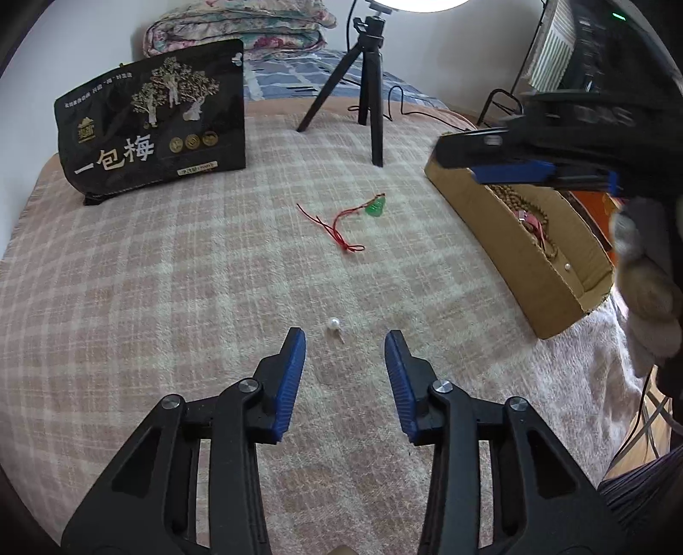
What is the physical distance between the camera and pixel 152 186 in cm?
23.6

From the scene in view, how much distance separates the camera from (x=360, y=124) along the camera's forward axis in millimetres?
398

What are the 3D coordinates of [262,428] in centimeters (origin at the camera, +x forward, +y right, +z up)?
(6.3, -2.3, -4.6)

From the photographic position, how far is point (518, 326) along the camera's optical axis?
20.6 centimetres

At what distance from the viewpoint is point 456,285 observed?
22.1 cm

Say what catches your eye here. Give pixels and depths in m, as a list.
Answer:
- plaid blanket [170, 277]: 0.178 m

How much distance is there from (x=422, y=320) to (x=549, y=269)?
0.13 metres

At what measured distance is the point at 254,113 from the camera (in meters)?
0.36

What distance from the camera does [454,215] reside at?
0.28 m

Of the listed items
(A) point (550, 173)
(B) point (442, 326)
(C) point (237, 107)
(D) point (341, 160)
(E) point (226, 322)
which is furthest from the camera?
(D) point (341, 160)

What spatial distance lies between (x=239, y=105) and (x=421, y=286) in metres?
0.25

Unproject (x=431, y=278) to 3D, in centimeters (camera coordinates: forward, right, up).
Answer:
(22.1, 7.8, -0.8)

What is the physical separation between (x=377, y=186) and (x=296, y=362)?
236mm

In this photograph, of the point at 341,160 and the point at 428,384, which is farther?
the point at 341,160

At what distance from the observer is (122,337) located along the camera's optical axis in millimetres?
140

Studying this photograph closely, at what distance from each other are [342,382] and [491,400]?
120 millimetres

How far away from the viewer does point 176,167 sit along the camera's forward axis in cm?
23.1

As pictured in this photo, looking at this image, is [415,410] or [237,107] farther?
[237,107]
